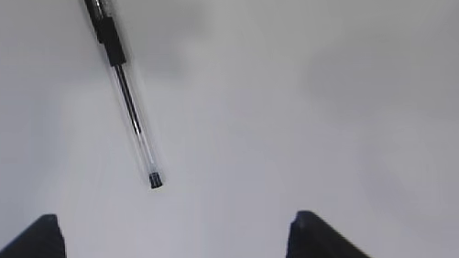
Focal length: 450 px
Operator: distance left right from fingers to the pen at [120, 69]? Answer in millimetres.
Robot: left: 31 millimetres
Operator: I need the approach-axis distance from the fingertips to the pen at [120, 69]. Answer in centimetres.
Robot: approx. 17.8 centimetres
